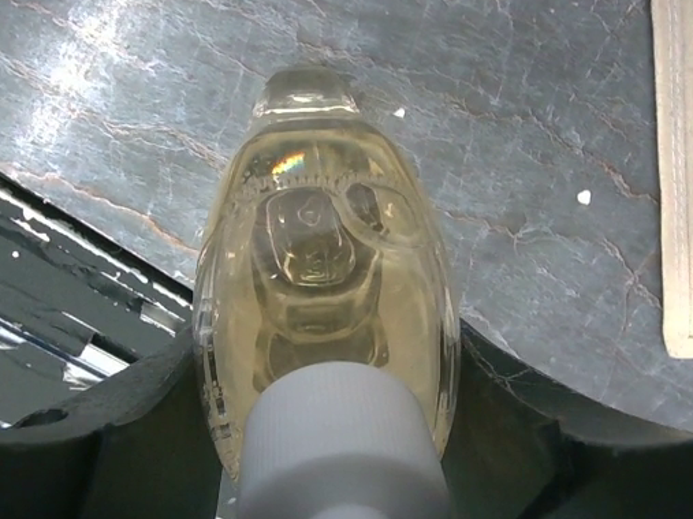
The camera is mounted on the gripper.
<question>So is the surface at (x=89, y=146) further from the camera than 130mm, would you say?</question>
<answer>yes</answer>
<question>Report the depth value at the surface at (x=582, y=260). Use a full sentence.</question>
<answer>The depth of the surface at (x=582, y=260) is 266mm.</answer>
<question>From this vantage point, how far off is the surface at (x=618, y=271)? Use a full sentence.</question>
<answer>The z-distance from the camera to the surface at (x=618, y=271) is 270mm.</answer>
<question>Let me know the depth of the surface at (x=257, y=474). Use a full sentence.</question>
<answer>The camera's distance to the surface at (x=257, y=474) comes out to 79mm.</answer>
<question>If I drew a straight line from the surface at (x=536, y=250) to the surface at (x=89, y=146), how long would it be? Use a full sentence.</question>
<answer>As the crow flies, the surface at (x=536, y=250) to the surface at (x=89, y=146) is 208mm.</answer>
